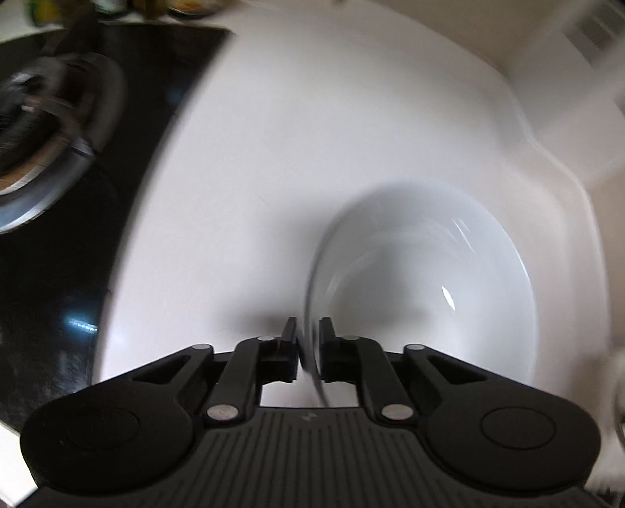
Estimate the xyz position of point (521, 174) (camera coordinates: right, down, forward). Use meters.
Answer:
(0.282, -0.107, 0.319)

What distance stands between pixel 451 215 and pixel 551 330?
0.248 m

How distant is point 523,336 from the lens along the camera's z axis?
158mm

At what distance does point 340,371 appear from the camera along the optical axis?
95 mm

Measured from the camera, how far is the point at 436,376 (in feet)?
0.232

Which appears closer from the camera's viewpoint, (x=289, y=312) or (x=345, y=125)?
(x=289, y=312)

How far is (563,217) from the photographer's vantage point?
12.75 inches

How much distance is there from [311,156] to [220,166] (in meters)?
0.071

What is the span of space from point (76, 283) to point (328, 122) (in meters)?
0.231

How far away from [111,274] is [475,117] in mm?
427

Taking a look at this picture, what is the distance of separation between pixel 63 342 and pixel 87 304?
0.104 feet

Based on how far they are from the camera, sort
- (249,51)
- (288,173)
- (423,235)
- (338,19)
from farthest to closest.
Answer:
1. (338,19)
2. (249,51)
3. (288,173)
4. (423,235)

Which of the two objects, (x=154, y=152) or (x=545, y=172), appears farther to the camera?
(x=545, y=172)

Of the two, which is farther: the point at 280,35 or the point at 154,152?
the point at 280,35

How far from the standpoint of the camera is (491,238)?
0.558 feet

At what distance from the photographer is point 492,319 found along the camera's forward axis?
0.174 m

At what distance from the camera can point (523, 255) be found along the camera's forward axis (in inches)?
10.84

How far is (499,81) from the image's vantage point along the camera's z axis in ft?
1.023

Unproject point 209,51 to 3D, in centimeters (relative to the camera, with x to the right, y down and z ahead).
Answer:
(-9.9, -19.6, 22.7)

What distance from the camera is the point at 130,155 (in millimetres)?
177

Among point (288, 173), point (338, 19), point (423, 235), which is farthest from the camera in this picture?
point (338, 19)

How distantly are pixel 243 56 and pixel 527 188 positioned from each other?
0.382 m

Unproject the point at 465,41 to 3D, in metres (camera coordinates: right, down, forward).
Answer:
(0.212, -0.294, 0.293)
